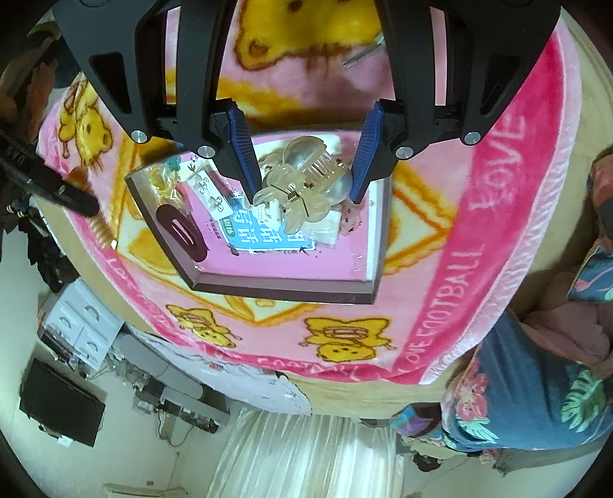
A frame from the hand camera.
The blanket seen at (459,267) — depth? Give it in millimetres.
roughly 282 millimetres
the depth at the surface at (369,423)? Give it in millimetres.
roughly 1825 millimetres
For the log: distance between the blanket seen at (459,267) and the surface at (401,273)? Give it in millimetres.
roughly 87 millimetres
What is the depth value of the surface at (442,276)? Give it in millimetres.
roughly 300 millimetres
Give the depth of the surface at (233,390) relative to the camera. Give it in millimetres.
roughly 1199 millimetres
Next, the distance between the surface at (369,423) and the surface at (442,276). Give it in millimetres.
roughly 2281 millimetres
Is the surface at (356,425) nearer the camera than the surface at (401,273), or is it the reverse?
the surface at (401,273)
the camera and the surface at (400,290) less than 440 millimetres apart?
yes
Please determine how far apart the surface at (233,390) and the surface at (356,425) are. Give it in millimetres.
roughly 1646 millimetres
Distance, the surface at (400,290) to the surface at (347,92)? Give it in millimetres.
roughly 278 millimetres
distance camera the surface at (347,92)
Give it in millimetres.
roughly 167 millimetres
